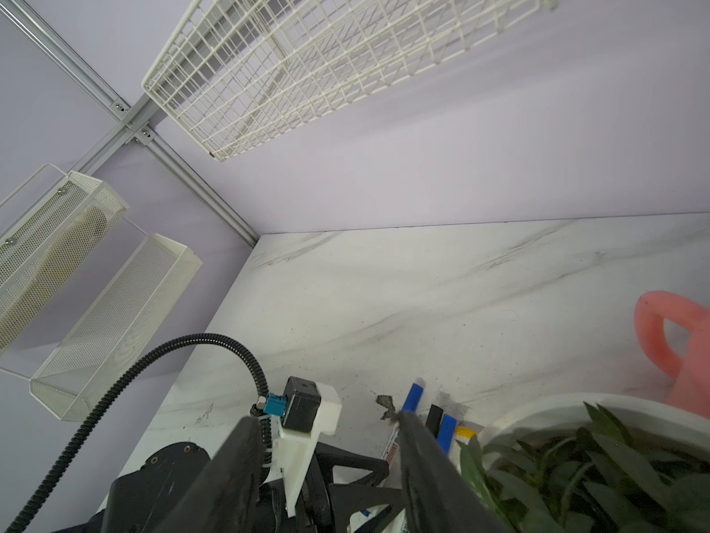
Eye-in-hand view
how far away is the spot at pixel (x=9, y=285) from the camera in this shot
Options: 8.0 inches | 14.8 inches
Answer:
14.8 inches
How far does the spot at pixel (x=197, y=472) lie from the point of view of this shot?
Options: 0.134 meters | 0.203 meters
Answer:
0.203 meters
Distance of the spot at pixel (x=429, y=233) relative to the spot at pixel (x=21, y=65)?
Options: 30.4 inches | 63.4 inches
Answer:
30.4 inches
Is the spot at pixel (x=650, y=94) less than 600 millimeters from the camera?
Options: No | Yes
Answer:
Yes
